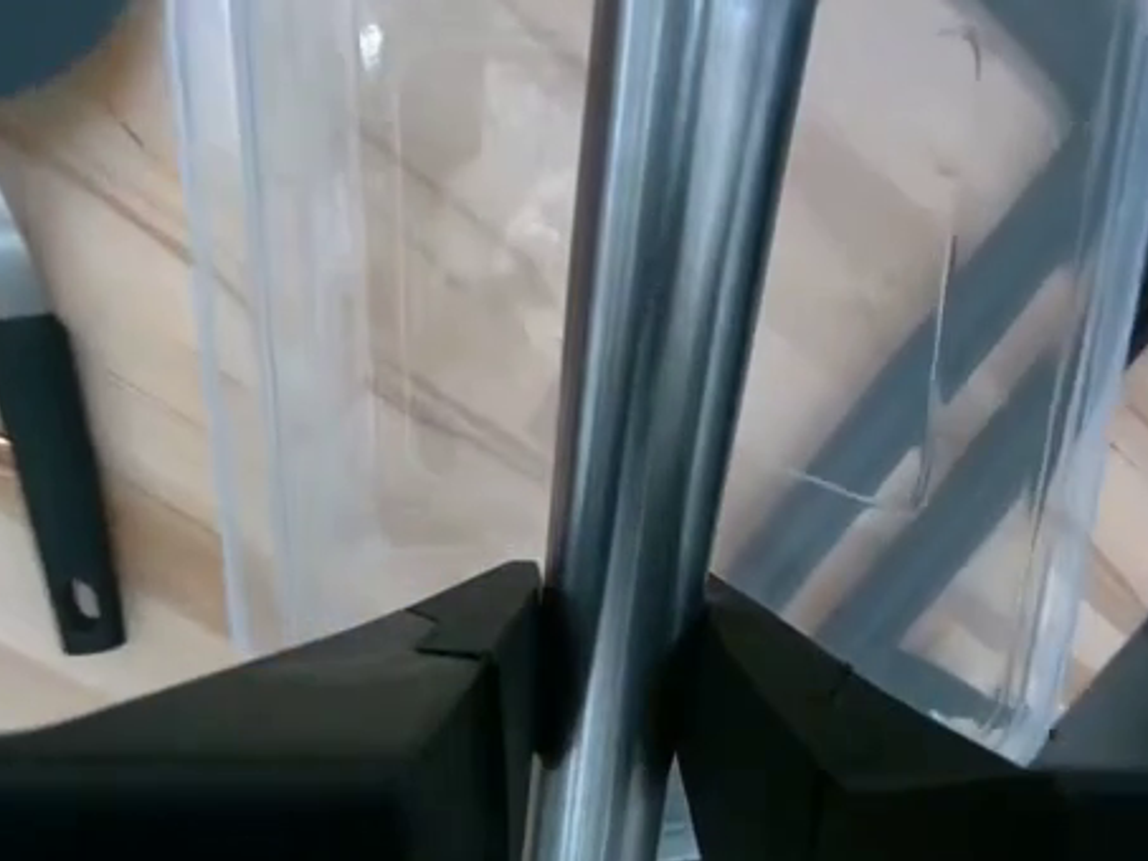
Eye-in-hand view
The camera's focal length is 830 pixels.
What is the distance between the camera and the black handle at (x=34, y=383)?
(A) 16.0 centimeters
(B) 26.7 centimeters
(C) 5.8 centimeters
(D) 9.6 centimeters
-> B
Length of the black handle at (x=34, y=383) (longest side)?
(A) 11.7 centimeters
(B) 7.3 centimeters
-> A
